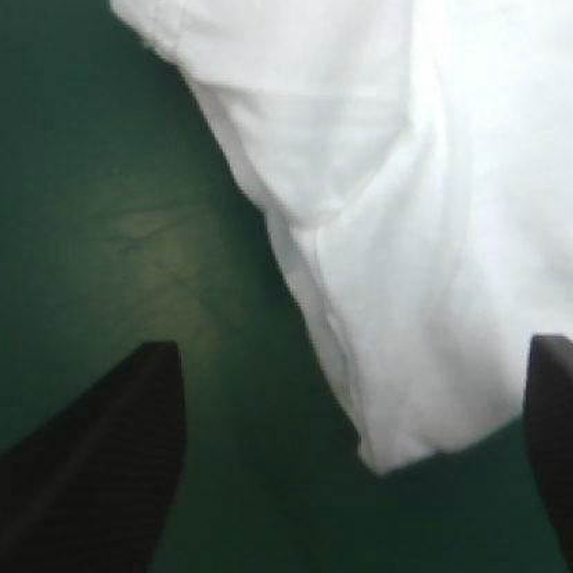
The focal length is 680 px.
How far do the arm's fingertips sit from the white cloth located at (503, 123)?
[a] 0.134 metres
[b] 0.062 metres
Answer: [b] 0.062 metres
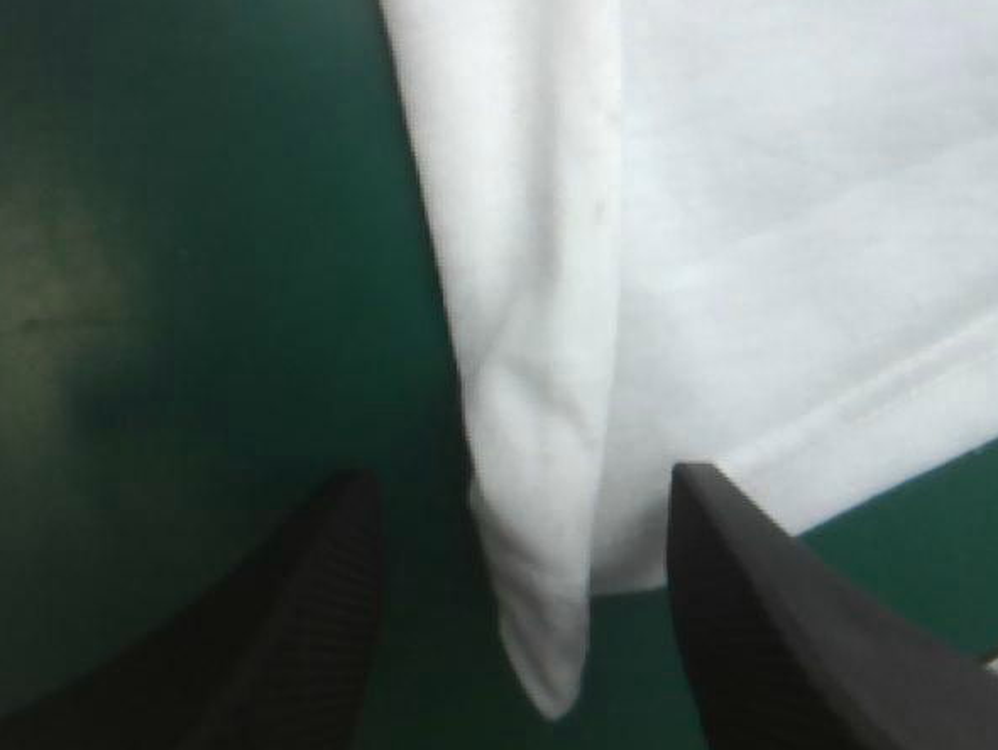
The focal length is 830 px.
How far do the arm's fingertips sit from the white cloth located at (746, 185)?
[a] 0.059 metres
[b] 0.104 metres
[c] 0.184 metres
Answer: [a] 0.059 metres
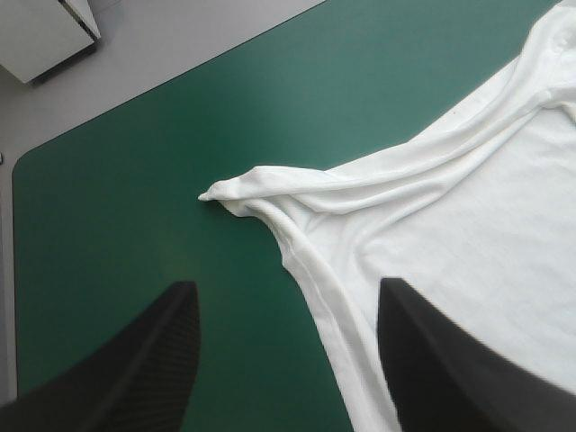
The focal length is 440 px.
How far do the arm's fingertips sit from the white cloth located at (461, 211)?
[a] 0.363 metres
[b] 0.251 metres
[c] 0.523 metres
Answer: [a] 0.363 metres
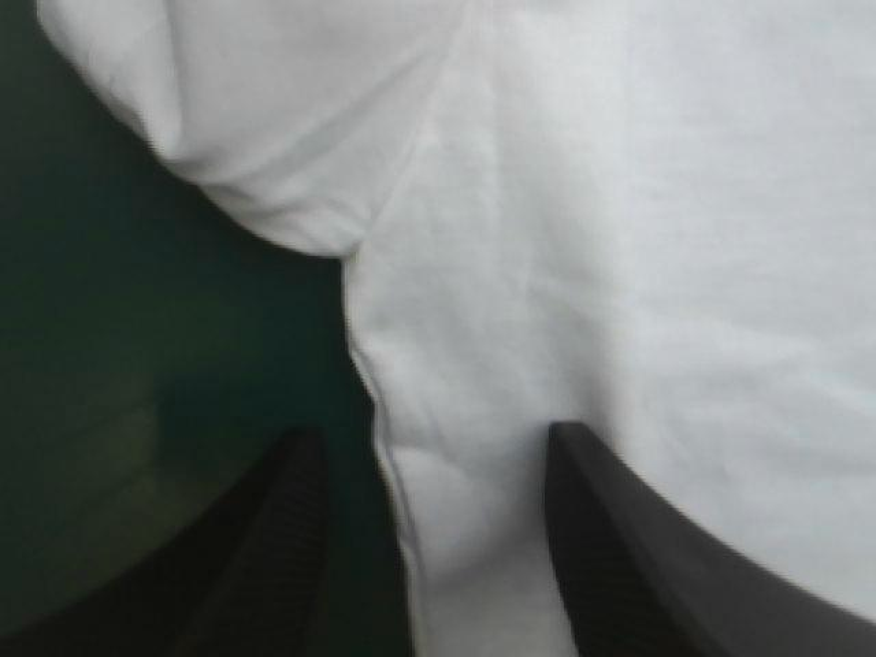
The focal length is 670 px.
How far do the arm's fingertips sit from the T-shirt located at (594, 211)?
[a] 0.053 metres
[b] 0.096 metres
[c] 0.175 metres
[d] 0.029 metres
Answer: [a] 0.053 metres
